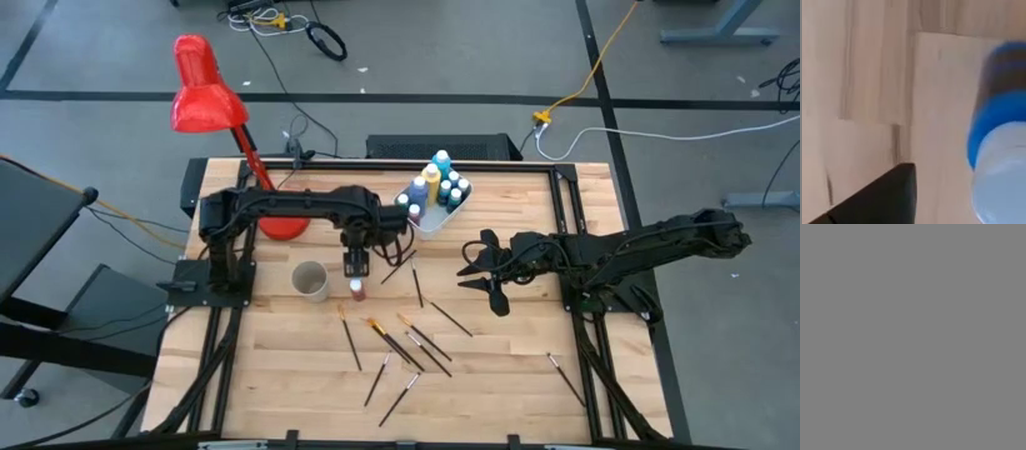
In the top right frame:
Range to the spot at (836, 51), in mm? 204 mm, roughly.
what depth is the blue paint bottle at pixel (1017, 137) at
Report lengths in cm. The camera is 10.7 cm from the blue paint bottle at pixel (1017, 137).
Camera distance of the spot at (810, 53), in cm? It's 20.7 cm away.
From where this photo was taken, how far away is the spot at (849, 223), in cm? Estimated at 7.3 cm.
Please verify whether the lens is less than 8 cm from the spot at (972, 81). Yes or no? no
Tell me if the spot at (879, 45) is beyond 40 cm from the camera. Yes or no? no
